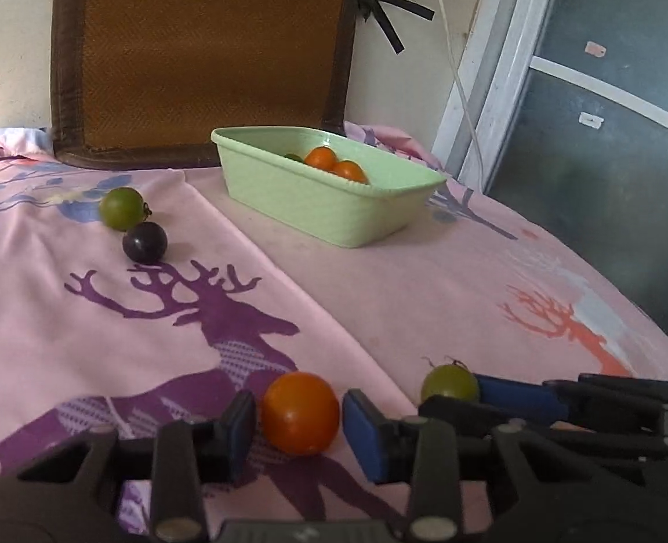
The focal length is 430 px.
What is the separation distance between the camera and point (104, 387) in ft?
0.49

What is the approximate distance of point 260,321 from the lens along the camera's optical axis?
21.6 centimetres

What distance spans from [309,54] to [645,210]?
0.52m

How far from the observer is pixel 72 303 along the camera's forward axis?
184mm

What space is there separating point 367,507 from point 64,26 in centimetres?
49.7

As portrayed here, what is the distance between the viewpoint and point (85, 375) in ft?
0.49

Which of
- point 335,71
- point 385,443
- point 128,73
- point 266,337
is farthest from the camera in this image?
point 335,71

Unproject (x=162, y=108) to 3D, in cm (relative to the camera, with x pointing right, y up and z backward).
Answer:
(-19.5, 19.2, -44.6)

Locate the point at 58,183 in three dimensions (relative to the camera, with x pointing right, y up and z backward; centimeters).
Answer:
(-23.0, 7.8, -30.6)

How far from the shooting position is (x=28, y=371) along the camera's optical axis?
5.50 inches

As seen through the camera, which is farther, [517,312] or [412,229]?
[412,229]

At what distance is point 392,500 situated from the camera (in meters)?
0.14

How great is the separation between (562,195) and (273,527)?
709mm

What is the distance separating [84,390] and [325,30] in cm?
52.5

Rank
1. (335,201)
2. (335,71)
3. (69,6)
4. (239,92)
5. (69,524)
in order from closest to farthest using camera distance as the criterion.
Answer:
(69,524) → (335,201) → (69,6) → (239,92) → (335,71)

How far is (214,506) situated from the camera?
12.2cm

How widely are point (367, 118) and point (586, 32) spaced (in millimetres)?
402

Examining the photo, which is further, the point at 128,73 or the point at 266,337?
the point at 128,73

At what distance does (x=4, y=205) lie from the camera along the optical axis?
248 mm

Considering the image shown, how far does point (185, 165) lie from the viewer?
0.42m

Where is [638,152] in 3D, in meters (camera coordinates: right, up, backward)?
(0.448, 0.181, -0.502)

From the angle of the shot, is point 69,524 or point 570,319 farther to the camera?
point 570,319

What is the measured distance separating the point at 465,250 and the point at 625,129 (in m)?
0.39
